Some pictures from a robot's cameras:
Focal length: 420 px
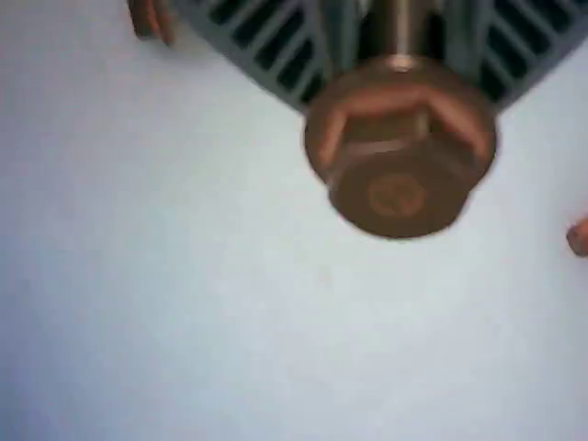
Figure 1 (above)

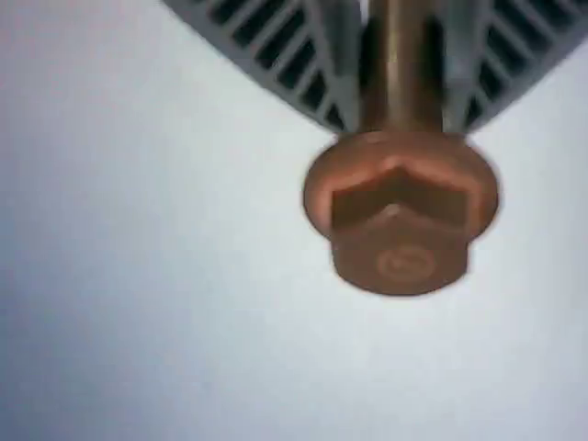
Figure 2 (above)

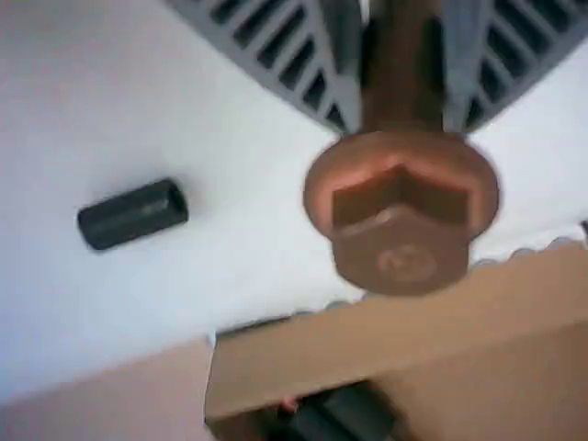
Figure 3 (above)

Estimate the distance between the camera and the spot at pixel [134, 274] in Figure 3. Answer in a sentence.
It's 285 mm away.
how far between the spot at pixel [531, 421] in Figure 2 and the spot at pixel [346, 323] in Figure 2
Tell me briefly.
Around 134 mm, point to point.
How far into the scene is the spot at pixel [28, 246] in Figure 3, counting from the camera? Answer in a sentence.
That's 283 mm.
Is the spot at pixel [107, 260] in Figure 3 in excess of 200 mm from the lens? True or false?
true
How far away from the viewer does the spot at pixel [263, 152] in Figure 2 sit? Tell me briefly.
233 mm.
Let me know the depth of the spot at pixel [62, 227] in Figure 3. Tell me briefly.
Around 286 mm.
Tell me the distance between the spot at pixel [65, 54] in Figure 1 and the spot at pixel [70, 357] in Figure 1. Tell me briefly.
Straight line: 188 mm.
